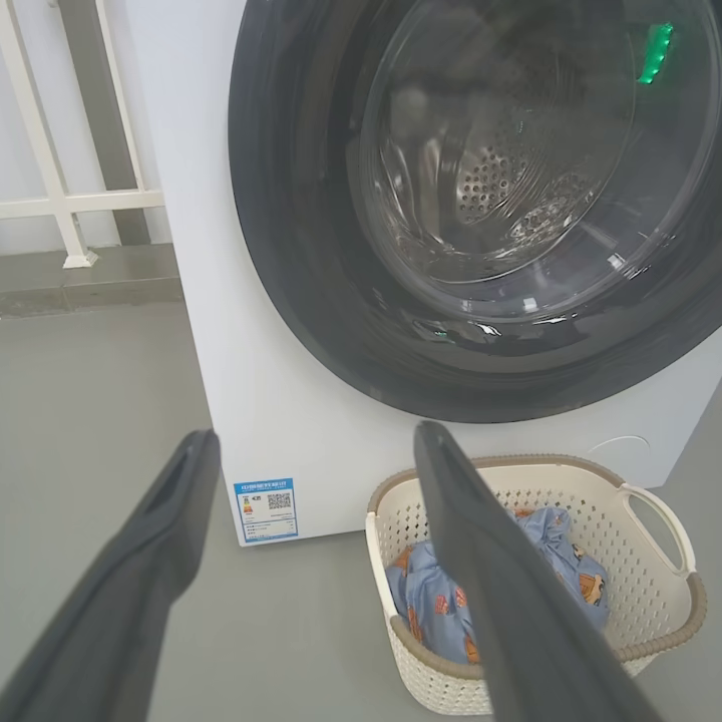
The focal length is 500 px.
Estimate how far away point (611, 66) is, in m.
0.382
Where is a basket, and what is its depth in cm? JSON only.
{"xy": [654, 588], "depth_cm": 45.3}
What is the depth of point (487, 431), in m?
0.533
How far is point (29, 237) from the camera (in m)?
1.116
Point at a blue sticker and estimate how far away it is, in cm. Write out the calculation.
Location: (266, 497)
Endpoints: (238, 513), (295, 507)
Size in pixels = √((295 − 238)² + (513 − 507)²) = 57 px
Physical size ≈ 6.2 cm
Distance = focal length × physical size / size in pixels = 500 × 6.2 / 57 = 54.4 cm
